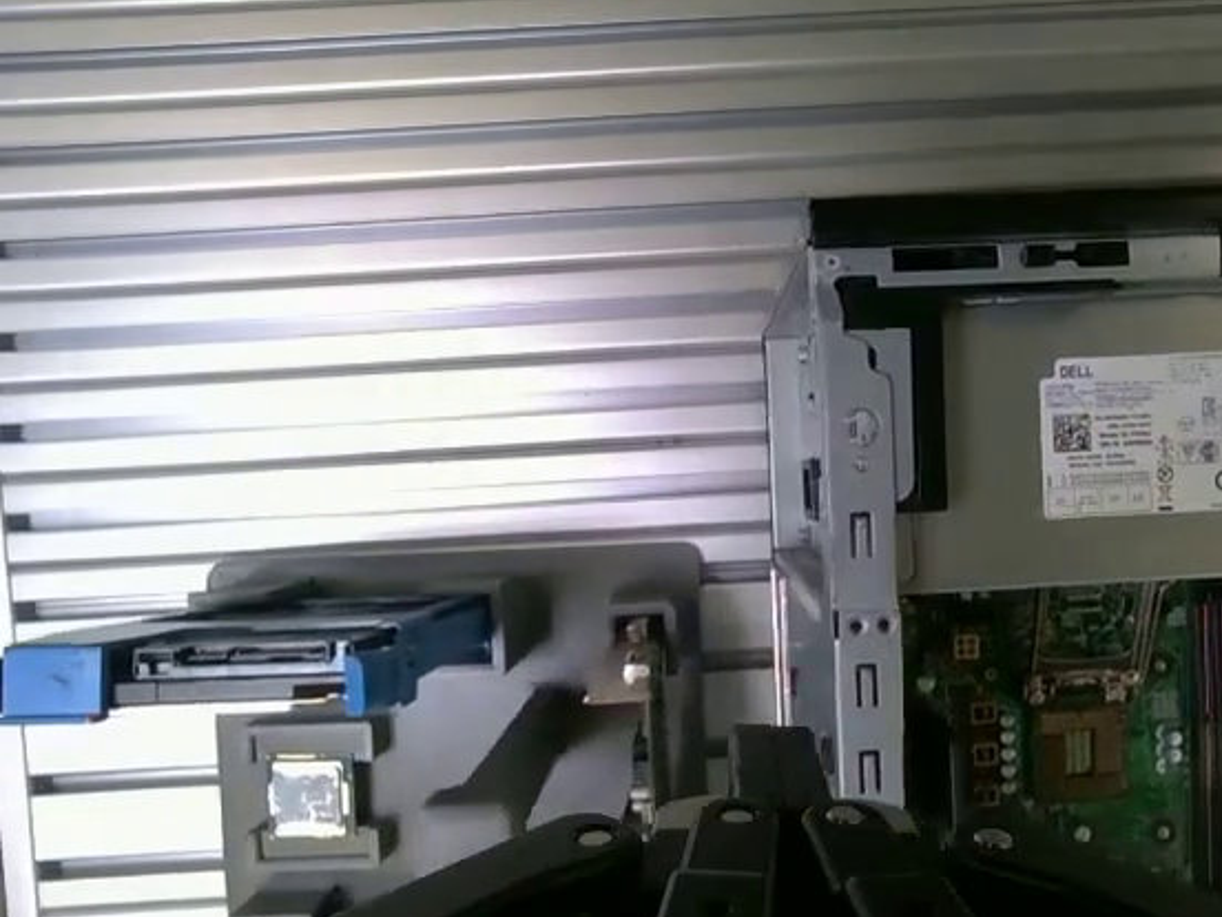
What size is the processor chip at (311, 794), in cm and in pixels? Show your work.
Physical size ≈ 3.6 cm
Edge pixels: (311, 756), (311, 838)
Size in the image = 838 − 756 = 82 px
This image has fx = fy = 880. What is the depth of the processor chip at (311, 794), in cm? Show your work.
Depth = focal length × physical size / size in the image = 880 × 3.6 / 82 = 38.6 cm
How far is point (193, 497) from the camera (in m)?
0.387
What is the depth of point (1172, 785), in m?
0.383
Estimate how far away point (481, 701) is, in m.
0.384
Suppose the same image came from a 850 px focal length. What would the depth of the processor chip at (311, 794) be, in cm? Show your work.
Depth = focal length × physical size / size in the image = 850 × 3.6 / 82 = 37.3 cm
